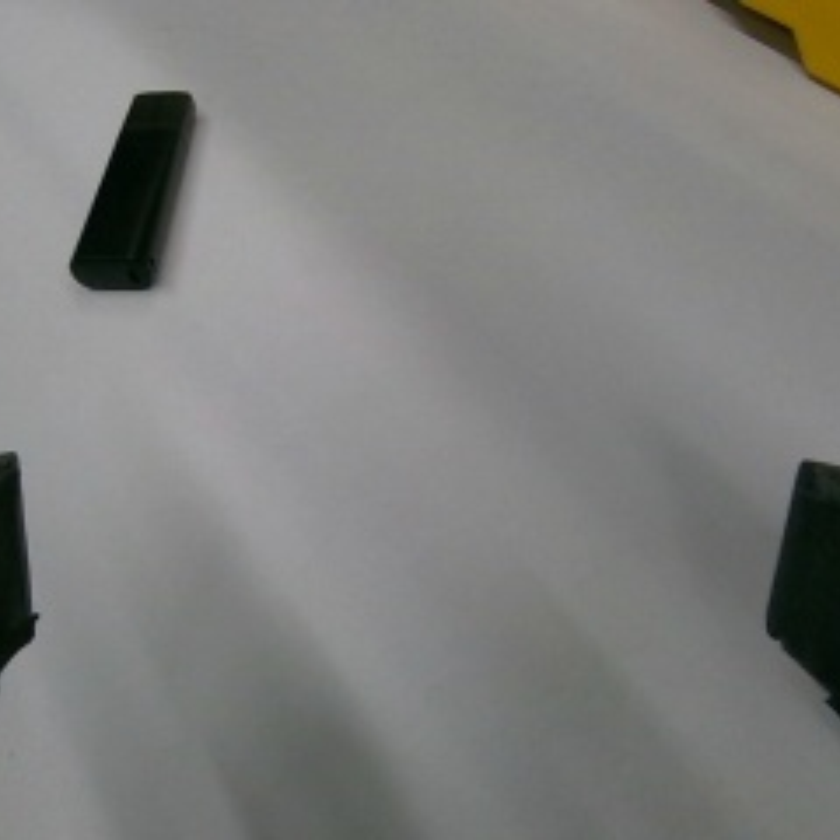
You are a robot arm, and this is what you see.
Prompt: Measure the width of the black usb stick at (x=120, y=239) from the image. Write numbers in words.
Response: eighteen millimetres

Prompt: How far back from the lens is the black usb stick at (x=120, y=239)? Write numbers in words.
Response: one hundred sixty-nine millimetres

